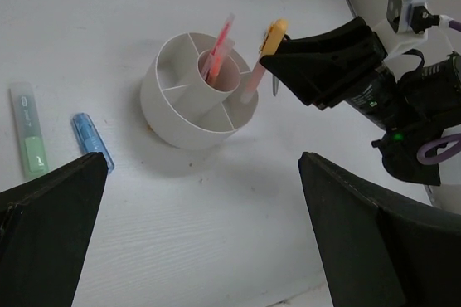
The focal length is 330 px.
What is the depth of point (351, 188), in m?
0.097
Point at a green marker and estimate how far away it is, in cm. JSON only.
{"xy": [22, 95], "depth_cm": 38.0}
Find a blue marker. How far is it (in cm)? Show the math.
Position in the image: (90, 141)
Endpoints: (81, 149), (101, 139)
Size in the image = √((101 - 81)² + (149 - 139)²) = 22 px
Real size ≈ 2.6 cm
Distance = focal length · real size / size in the image = 330 · 2.6 / 22 = 39.0 cm
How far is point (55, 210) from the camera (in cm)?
10.3
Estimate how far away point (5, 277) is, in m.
0.080
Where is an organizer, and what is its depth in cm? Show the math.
Position in the image: (188, 99)
Endpoints: (151, 65), (245, 124)
Size in the image = √((245 - 151)² + (124 - 65)²) = 111 px
Real size ≈ 14.1 cm
Distance = focal length · real size / size in the image = 330 · 14.1 / 111 = 41.9 cm
